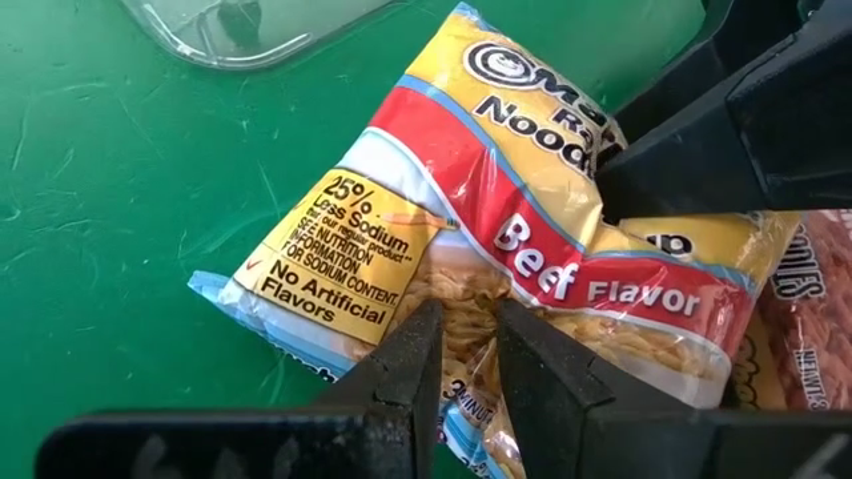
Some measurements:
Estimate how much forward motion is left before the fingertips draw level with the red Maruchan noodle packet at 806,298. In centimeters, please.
1.9 centimetres
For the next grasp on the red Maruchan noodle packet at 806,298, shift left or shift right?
right
